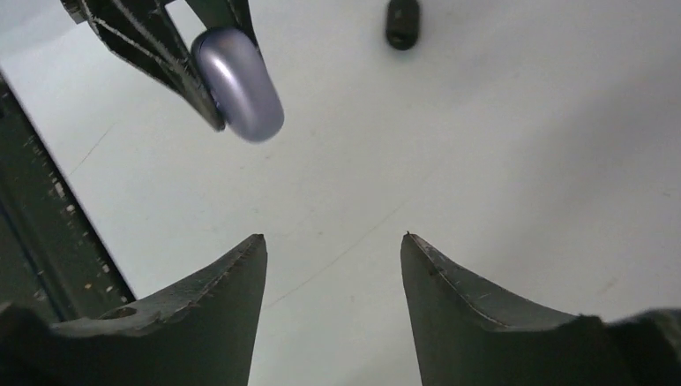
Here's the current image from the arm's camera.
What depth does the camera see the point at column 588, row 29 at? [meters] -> 0.441 m.
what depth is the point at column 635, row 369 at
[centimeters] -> 3.9 cm.
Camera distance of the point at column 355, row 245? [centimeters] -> 38.4 cm.
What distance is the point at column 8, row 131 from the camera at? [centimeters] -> 40.2 cm.
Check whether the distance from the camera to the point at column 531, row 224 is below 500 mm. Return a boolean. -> True
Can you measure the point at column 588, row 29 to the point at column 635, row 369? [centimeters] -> 52.0 cm.
